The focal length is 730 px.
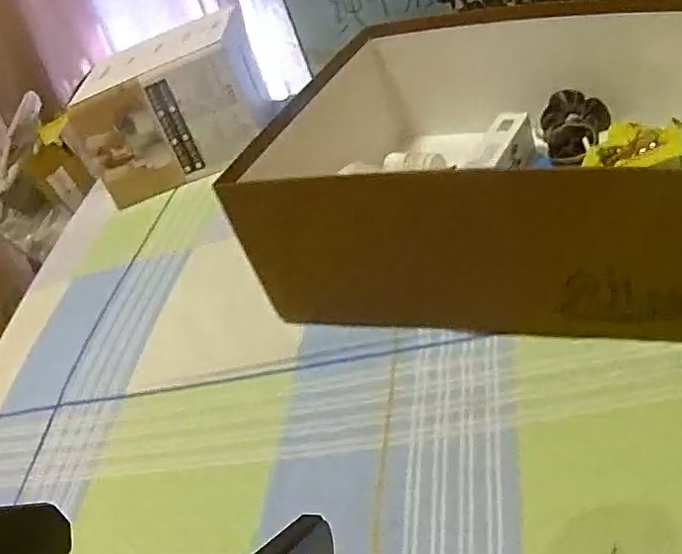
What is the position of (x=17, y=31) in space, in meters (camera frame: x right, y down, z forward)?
(-0.871, -0.641, 1.729)

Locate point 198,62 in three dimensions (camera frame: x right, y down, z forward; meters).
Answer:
(-0.145, -0.208, 0.696)

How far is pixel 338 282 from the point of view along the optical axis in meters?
0.475

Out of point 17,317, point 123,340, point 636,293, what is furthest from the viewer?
point 17,317

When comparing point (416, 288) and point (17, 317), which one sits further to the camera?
point (17, 317)

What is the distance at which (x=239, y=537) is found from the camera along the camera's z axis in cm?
39.5

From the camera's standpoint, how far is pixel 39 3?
5.507ft

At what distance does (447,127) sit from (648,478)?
1.320 feet

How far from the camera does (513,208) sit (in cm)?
37.2

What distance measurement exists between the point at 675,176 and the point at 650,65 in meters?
0.252

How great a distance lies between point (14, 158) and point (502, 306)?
115.6 centimetres

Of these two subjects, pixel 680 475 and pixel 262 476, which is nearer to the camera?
pixel 680 475

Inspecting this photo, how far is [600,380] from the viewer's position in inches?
15.19

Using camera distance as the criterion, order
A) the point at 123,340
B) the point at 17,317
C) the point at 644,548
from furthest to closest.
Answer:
1. the point at 17,317
2. the point at 123,340
3. the point at 644,548

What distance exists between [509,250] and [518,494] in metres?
0.131

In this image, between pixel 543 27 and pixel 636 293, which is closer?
pixel 636 293

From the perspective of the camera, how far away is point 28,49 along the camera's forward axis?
1761mm

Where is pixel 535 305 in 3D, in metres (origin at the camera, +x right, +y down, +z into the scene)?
(0.111, 0.016, 0.412)

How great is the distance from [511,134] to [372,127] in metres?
0.137

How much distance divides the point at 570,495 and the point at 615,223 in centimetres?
13.8

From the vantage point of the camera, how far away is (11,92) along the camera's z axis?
6.030 feet

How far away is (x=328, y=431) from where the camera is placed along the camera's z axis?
0.434 meters

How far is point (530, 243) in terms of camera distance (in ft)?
1.256
